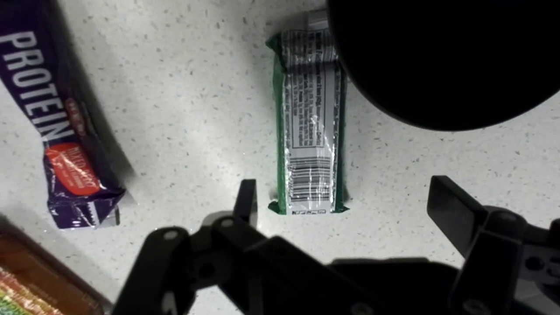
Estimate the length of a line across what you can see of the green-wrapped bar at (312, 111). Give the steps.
Actual size ≈ 4.0 cm
Endpoints: (276, 112), (345, 111)
Size in pixels = √((345 - 276)² + (112 - 111)²) = 69 px
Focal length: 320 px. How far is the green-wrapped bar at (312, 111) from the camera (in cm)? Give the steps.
Depth = focal length · actual size / size in pixels = 320 · 4.0 / 69 = 18.6 cm
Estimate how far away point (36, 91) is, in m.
0.169
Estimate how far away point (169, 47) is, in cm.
18.8
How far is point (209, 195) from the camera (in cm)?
22.9
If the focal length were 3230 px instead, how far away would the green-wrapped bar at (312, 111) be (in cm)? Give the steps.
Depth = focal length · actual size / size in pixels = 3230 · 4.0 / 69 = 187.2 cm
